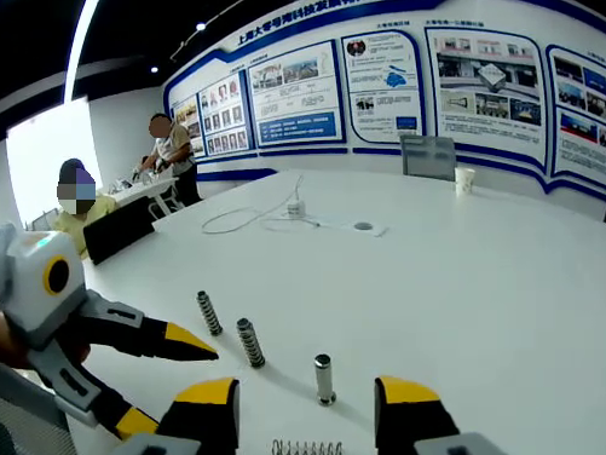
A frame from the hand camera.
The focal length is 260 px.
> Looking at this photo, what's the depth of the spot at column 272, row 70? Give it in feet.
8.0 feet.
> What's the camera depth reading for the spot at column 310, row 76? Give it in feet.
7.3 feet.
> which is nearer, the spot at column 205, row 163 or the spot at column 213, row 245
The spot at column 213, row 245.
